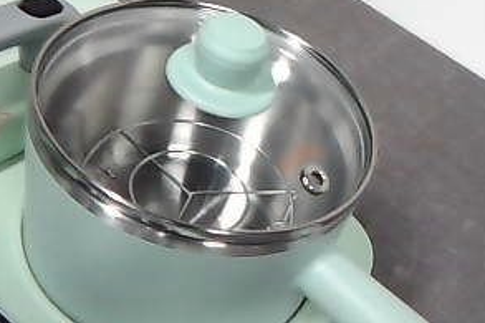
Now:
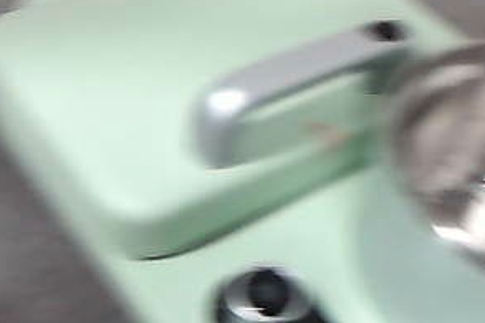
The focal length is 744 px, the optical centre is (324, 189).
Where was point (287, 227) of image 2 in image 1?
out of view
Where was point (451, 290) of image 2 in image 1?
[102, 258]
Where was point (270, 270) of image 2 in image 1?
out of view
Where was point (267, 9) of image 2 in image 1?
out of view
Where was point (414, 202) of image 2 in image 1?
[52, 175]
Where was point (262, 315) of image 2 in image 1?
out of view
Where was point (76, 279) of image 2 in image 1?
out of view
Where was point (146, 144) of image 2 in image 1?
out of view
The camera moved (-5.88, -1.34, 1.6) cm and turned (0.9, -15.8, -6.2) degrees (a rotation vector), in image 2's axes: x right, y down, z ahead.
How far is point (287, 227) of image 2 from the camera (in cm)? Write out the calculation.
Match in image 1: out of view, so can't triangulate
Estimated depth ≈ 38.3 cm
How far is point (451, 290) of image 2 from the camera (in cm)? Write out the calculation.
Match in image 1: (102, 258)
Lens distortion: small
Without the rotation = (102, 258) rotated by (-0.9, 15.8, 6.2) degrees = (306, 254)
Shift in x = 306 - 451 = -145 px
Pixels from centre = 306 - 324 = -18 px
Depth = (focal length * move right - pixels from centre * move ahead) / shift = (744 * (-5.88) - (-18) * 1.6) / (-145) = (-4374.72 - (-28.8)) / (-145) = -4345.92 / (-145) = 30.0 cm
